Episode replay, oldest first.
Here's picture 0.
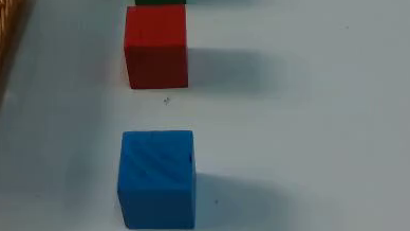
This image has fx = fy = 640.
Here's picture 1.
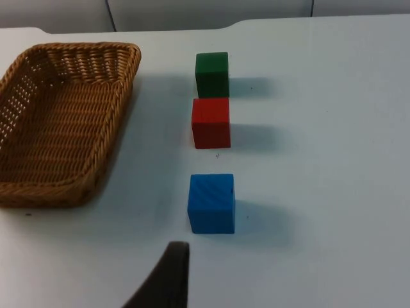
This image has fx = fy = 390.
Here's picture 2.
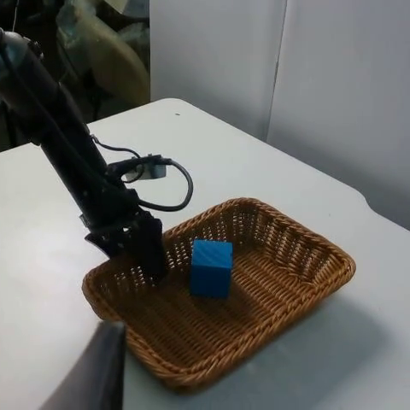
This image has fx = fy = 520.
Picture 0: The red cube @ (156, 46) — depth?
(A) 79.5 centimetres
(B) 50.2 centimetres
(B)
